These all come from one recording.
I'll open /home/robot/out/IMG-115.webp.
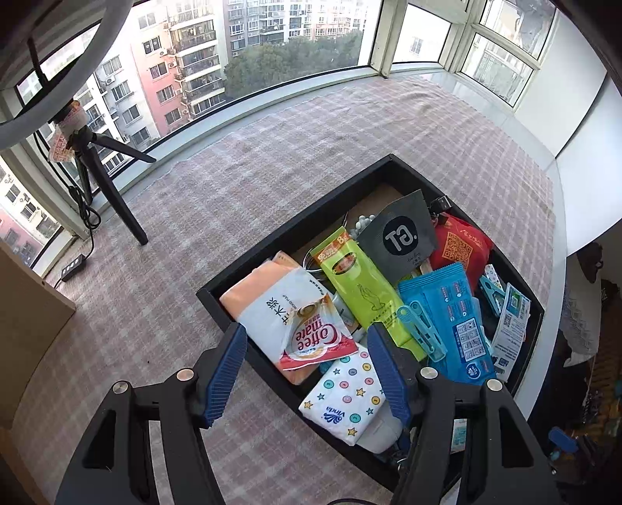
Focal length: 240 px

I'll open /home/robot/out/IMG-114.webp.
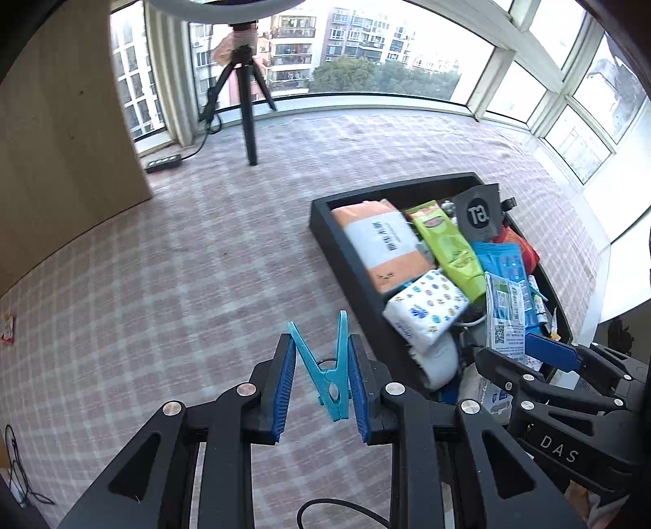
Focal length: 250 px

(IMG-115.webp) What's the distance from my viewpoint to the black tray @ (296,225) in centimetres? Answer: 25 centimetres.
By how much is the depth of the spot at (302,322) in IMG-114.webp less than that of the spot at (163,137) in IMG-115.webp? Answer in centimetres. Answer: 11 centimetres.
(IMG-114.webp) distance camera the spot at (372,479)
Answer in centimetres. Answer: 20 centimetres.
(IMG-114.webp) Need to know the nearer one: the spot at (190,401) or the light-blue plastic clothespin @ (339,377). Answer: The light-blue plastic clothespin @ (339,377).
